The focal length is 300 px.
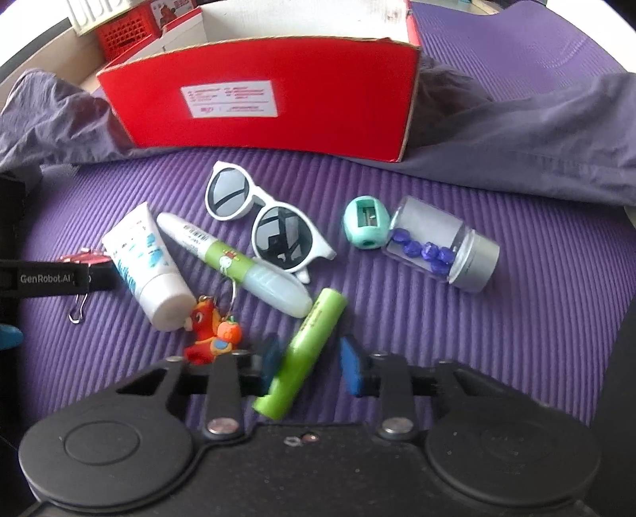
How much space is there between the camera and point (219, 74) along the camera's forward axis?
0.176 m

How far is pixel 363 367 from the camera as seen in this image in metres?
0.093

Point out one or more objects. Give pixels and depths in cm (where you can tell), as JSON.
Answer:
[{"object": "lime-green cylindrical highlighter", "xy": [303, 353], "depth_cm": 15.2}, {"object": "clear jar", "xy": [441, 245]}, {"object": "glossy pen-shaped glue stick", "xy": [235, 264], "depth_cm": 18.1}, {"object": "soft white squeeze tube", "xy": [145, 262], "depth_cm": 17.6}, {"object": "mint-green oval pencil sharpener", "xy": [364, 224], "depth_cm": 19.1}, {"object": "red cardboard box", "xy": [262, 99], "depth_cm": 19.5}]

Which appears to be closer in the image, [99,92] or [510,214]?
[510,214]

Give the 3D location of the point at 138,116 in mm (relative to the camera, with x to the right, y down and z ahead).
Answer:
(-171, -152, 225)

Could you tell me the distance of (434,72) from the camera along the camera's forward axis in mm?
293

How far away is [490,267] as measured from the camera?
0.149 m

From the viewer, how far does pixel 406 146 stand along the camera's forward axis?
22.9 centimetres

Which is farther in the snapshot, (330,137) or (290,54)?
(330,137)

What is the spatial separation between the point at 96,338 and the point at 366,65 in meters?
0.274

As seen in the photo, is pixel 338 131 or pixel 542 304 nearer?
pixel 542 304

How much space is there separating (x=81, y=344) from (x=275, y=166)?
0.735ft

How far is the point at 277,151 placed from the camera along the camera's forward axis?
0.826 feet

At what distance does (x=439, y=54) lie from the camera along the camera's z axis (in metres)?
0.362

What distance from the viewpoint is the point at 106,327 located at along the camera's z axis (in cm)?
18.5

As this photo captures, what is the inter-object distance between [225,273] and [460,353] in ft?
0.512

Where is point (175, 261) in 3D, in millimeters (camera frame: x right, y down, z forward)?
(-104, -7, 206)

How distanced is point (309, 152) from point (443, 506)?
26.0cm
